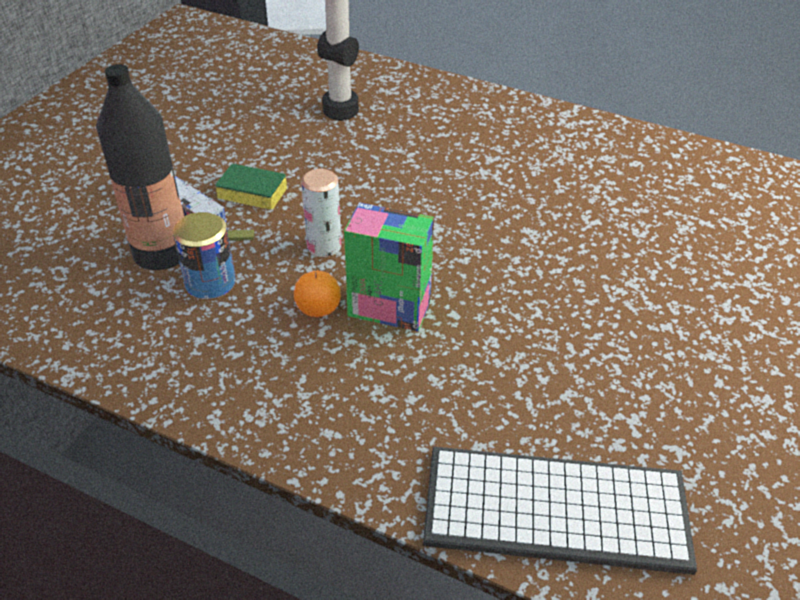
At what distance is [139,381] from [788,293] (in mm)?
943

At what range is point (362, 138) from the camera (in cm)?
152.5

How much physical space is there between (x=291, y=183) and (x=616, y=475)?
0.742 m

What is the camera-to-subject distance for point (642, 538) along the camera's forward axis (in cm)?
93.3

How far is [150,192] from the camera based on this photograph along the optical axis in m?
1.167

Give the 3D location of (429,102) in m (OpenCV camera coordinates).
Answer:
(0.057, -0.383, 1.617)

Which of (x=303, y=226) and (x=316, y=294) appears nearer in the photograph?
(x=316, y=294)

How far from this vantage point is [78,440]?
81.76 inches

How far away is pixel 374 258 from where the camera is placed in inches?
43.55

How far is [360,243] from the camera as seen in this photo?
109.5cm

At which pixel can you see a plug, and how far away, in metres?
[240, 235], 1.313 metres

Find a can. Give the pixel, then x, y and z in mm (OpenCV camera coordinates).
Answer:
(321, 212), at (-115, -128, 1224)

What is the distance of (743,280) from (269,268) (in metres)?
0.720

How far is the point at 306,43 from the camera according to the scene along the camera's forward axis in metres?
1.780

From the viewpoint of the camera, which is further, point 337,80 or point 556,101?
point 556,101

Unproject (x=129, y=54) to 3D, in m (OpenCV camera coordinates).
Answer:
(-0.563, -0.511, 1.738)

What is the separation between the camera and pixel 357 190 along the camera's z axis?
1.413 m

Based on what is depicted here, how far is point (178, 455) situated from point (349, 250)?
1.144 m

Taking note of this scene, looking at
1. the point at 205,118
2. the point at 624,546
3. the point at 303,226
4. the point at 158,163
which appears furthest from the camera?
the point at 205,118
